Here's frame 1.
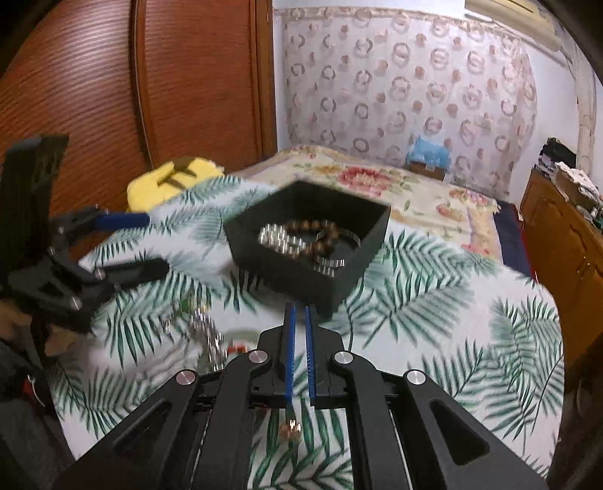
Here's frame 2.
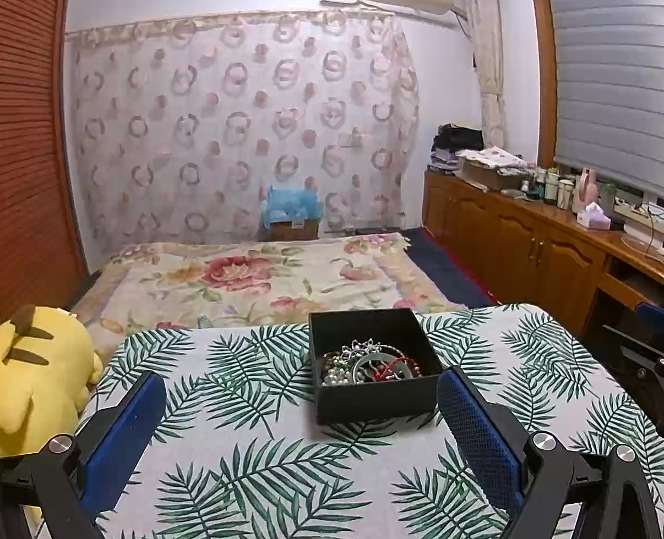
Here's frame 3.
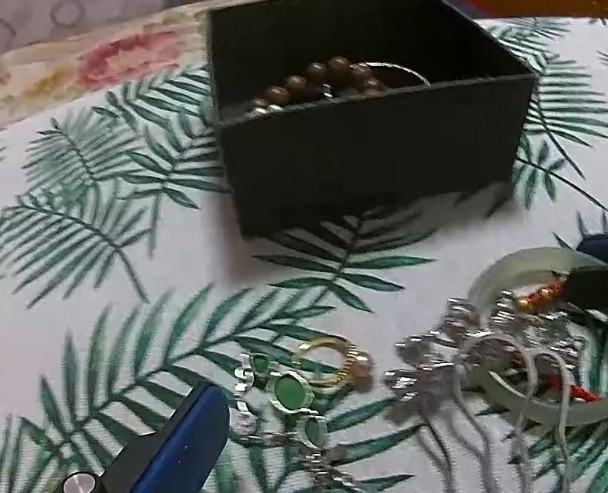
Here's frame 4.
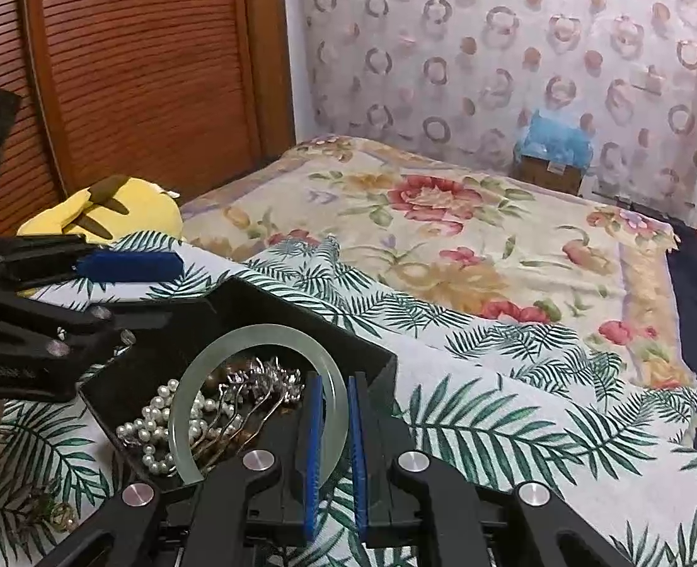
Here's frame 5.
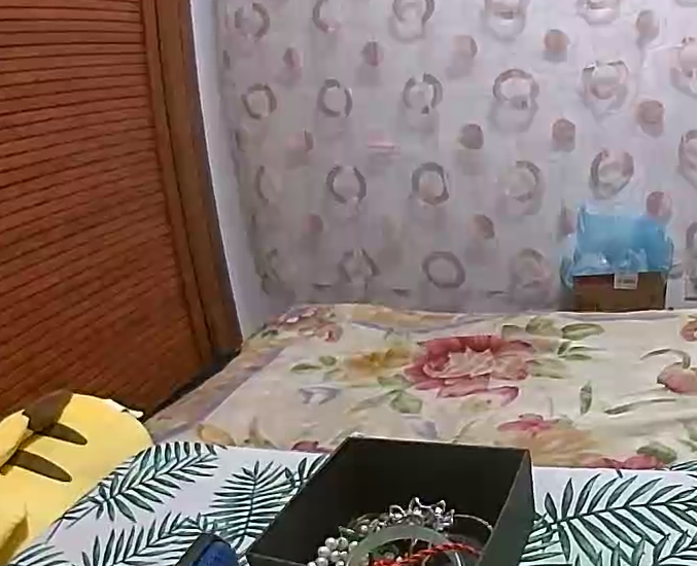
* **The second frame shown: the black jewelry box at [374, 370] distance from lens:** 36 cm
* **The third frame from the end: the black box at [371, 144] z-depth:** 18 cm
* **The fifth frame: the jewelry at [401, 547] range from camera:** 35 cm
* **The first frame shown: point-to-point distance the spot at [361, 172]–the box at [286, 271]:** 114 cm
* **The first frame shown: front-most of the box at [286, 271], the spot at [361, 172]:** the box at [286, 271]
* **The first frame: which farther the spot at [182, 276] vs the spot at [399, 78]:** the spot at [399, 78]
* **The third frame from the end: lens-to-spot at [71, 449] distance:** 14 cm
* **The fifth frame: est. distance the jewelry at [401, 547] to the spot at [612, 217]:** 194 cm
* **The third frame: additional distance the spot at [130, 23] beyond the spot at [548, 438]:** 107 cm
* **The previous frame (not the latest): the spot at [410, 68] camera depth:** 179 cm
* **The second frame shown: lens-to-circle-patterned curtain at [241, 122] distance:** 194 cm
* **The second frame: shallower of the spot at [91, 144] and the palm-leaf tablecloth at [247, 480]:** the palm-leaf tablecloth at [247, 480]
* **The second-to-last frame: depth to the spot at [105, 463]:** 19 cm
